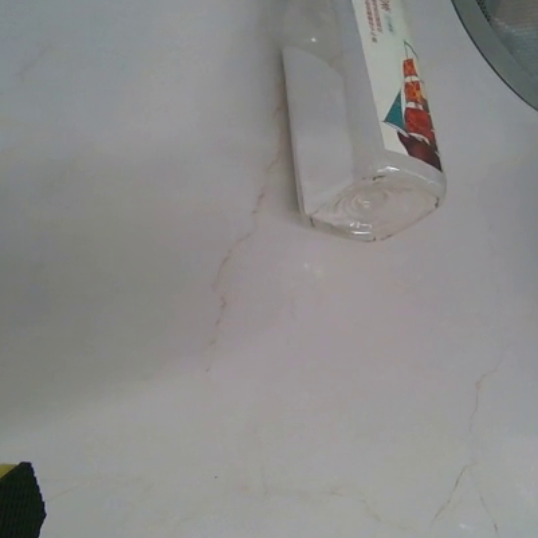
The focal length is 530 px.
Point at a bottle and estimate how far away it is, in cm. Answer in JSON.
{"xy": [365, 152], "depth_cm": 22.4}
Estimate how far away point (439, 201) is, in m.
0.245
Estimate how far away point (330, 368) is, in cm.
25.3
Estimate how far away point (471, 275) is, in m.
0.332
